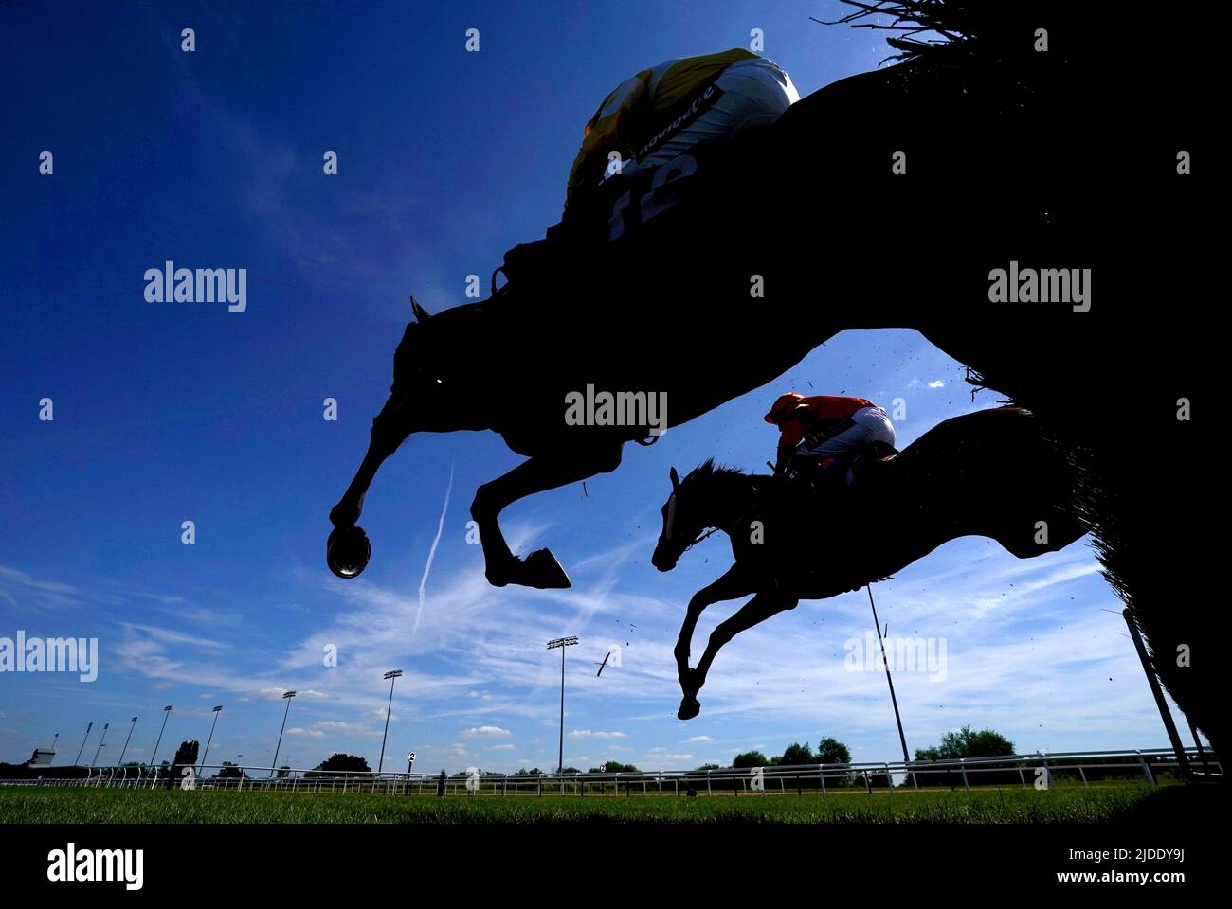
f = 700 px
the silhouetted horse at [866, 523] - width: 56 cm
